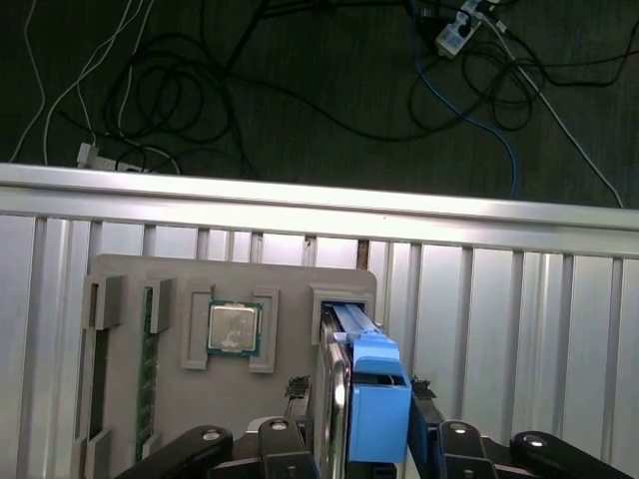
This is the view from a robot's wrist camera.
In the real scene, pixel (337, 31) and pixel (381, 123) are separated by 29.5cm, point to point.
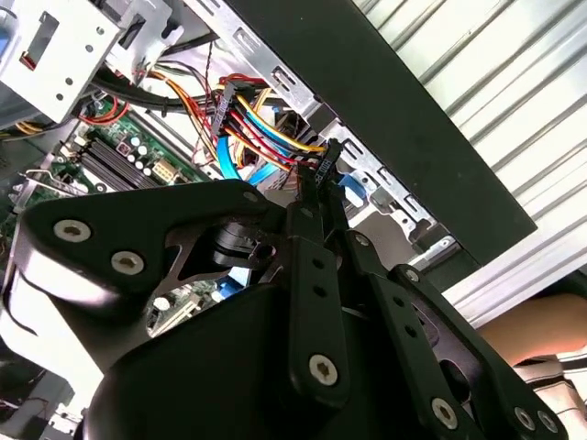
In the real scene, pixel (241, 17) and pixel (525, 267) are separated by 43.0cm, point to point.
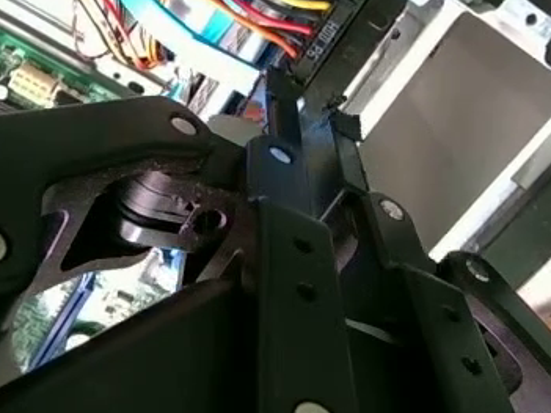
In the real scene, pixel (299, 27) and pixel (176, 319) are separated by 11.3cm, point to point.
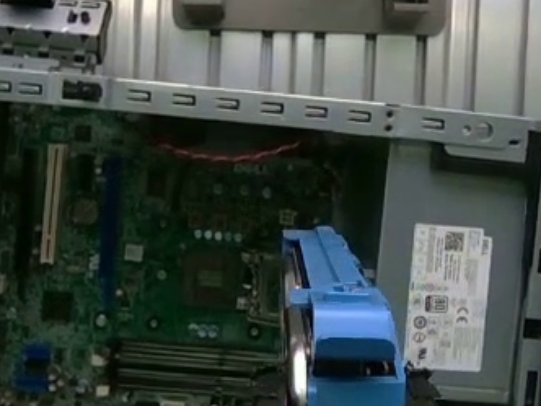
In the real scene, pixel (536, 185) and pixel (90, 357) are separated by 34.1cm, point to point.
